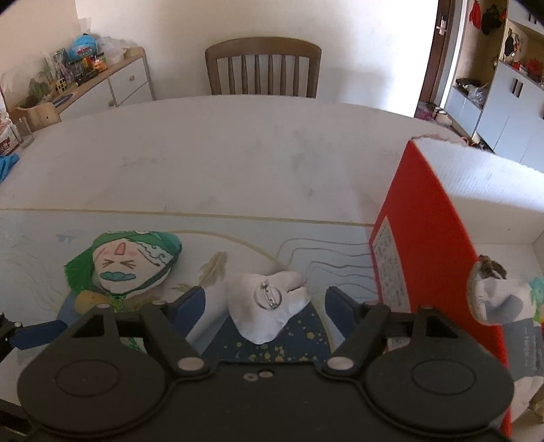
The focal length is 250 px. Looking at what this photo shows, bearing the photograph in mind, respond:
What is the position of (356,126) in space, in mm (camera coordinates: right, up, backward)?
(138, 161, -348)

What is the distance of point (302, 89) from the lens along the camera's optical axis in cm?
92.5

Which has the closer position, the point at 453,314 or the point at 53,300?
the point at 453,314

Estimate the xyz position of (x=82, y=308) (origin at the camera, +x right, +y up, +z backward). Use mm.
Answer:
(-153, -64, -164)

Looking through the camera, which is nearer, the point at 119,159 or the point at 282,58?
the point at 119,159

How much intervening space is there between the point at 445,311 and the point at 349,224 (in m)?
0.145

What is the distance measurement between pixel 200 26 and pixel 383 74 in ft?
2.687

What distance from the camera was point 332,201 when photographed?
251mm

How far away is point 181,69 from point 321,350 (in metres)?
1.204

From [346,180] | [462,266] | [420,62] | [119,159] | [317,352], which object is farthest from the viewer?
[420,62]

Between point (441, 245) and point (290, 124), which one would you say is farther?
point (290, 124)

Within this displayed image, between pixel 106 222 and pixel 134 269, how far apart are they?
0.389 ft

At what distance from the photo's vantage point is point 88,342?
0.180 feet

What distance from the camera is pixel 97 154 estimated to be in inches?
12.95

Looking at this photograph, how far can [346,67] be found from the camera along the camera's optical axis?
2.914ft

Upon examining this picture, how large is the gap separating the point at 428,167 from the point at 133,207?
0.894 ft

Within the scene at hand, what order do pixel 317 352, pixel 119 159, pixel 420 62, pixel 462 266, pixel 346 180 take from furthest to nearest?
pixel 420 62 > pixel 119 159 > pixel 346 180 > pixel 317 352 > pixel 462 266

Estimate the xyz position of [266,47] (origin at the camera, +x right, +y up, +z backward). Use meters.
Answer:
(0.003, 0.711, -0.790)

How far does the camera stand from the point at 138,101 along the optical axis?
904 millimetres

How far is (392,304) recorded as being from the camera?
0.158 metres

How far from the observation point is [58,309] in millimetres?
173

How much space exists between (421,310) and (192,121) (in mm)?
393

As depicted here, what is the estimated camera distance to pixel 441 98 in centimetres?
204.7
